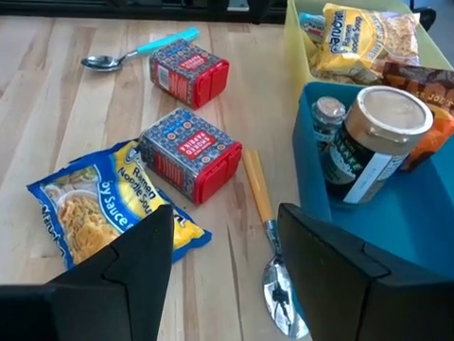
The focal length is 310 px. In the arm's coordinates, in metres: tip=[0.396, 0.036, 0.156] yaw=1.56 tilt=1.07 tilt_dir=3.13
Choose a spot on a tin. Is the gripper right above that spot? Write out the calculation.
Tin: at (189, 151)
Spot straight below the gripper: (214, 335)
Gap right in the image ≈ -0.023 m
Gap up in the image ≈ 0.146 m
Image right, in the arm's axes = (cos(yaw), sin(yaw)) = (cos(1.56), sin(1.56)) = (0.011, 1.000)
Image up, in the arm's axes = (-sin(yaw), cos(yaw)) = (-1.000, 0.011)
Move = gap right × image right + gap up × image up = -0.023 × (0.011, 1.000) + 0.146 × (-1.000, 0.011) = (-0.146, -0.021) m
New position = tip + move = (0.396, 0.036) + (-0.146, -0.021) = (0.250, 0.015) m
Distance to move = √((-0.146)² + (-0.021)²) = 0.148 m
Lined up (within 0.02 m)? 0.148 ≥ 0.02, so no
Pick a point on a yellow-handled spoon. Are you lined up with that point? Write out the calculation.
Yellow-handled spoon: at (290, 323)
Spot straight below the gripper: (214, 335)
Gap right in the image ≈ 0.062 m
Gap up in the image ≈ 0.009 m
Image right, in the arm's axes = (cos(yaw), sin(yaw)) = (cos(1.56), sin(1.56)) = (0.011, 1.000)
Image up, in the arm's axes = (-sin(yaw), cos(yaw)) = (-1.000, 0.011)
Move = gap right × image right + gap up × image up = 0.062 × (0.011, 1.000) + 0.009 × (-1.000, 0.011) = (-0.008, 0.062) m
New position = tip + move = (0.396, 0.036) + (-0.008, 0.062) = (0.388, 0.098) m
Distance to move = √((-0.008)² + 0.062²) = 0.063 m
Lined up (within 0.02 m)? 0.063 ≥ 0.02, so no
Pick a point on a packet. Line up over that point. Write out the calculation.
Packet: at (96, 197)
Spot straight below the gripper: (214, 335)
Gap right in the image ≈ -0.102 m
Gap up in the image ≈ 0.099 m
Image right, in the arm's axes = (cos(yaw), sin(yaw)) = (cos(1.56), sin(1.56)) = (0.011, 1.000)
Image up, in the arm's axes = (-sin(yaw), cos(yaw)) = (-1.000, 0.011)
Move = gap right × image right + gap up × image up = -0.102 × (0.011, 1.000) + 0.099 × (-1.000, 0.011) = (-0.100, -0.101) m
New position = tip + move = (0.396, 0.036) + (-0.100, -0.101) = (0.296, -0.065) m
Distance to move = √((-0.100)² + (-0.101)²) = 0.142 m
Lined up to begin with (within 0.02 m)? 0.142 ≥ 0.02, so no
